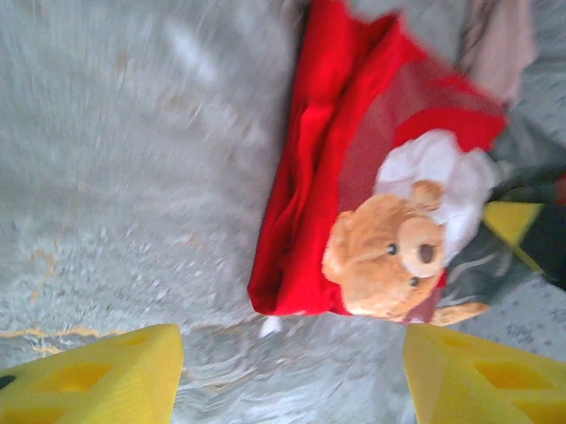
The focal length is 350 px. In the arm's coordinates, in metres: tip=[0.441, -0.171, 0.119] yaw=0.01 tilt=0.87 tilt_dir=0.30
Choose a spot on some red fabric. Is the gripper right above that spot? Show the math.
Red fabric: pixel (350, 61)
Going straight down, the gripper lands at: (128, 256)
Gap right in the picture ≈ 0.135 m
Gap up in the picture ≈ 0.099 m
Picture right, in the arm's axes = (cos(yaw), sin(yaw)) = (cos(0.01), sin(0.01)) = (1.000, 0.010)
Picture up, in the arm's axes = (-sin(yaw), cos(yaw)) = (-0.010, 1.000)
Move = gap right × picture right + gap up × picture up = 0.135 × (1.000, 0.010) + 0.099 × (-0.010, 1.000) = (0.134, 0.100) m
Target = tip + move = (0.441, -0.171) + (0.134, 0.100) = (0.575, -0.071) m
Distance to move = √(0.134² + 0.100²) = 0.167 m
Lined up (within 0.02 m)? 0.167 ≥ 0.02, so no
